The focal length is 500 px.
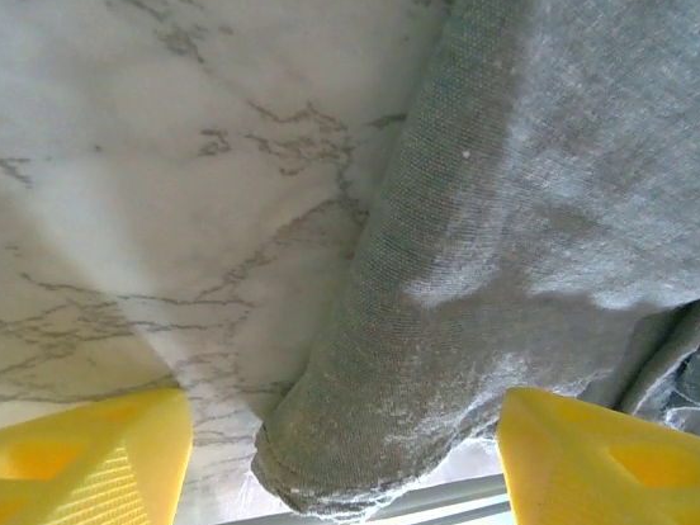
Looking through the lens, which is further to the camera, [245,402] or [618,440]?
[245,402]

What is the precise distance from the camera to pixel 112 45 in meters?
0.051

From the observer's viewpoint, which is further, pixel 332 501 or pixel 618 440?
pixel 332 501

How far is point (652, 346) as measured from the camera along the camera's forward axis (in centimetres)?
13.7

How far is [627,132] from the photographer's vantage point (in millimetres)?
80

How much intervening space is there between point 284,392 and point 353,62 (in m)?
0.065

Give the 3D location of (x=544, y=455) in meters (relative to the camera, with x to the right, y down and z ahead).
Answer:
(0.030, 0.030, 0.076)

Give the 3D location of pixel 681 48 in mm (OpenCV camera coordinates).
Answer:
(49, -32, 73)

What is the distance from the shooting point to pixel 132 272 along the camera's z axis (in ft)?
0.224

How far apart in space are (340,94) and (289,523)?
0.122 m

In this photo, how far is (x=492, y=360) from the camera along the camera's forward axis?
0.331ft

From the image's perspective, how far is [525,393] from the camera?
8.8 centimetres

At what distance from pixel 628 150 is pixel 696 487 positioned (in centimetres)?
5.1

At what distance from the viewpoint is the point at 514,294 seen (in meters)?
0.095

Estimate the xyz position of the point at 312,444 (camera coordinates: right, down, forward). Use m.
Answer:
(-0.007, 0.033, 0.089)

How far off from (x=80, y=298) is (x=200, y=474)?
56 mm

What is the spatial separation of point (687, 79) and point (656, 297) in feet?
0.190

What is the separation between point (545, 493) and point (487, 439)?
0.054m

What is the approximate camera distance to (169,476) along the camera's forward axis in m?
0.086

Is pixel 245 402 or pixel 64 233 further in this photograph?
pixel 245 402

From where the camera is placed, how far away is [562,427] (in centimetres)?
7.5

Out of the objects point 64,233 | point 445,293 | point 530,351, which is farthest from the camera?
point 530,351

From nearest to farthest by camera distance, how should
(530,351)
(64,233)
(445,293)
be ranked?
(64,233)
(445,293)
(530,351)
